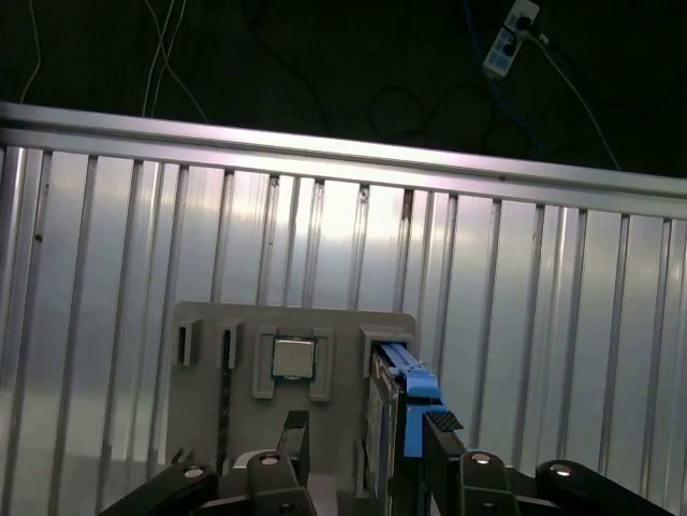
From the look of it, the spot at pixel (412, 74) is 48.5 in from the camera.
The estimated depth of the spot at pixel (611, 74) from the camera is 49.5 in.
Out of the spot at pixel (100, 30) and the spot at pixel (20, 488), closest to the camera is the spot at pixel (20, 488).
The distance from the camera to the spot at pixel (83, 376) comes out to 14.5 in.
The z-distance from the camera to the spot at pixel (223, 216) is 14.9 in.
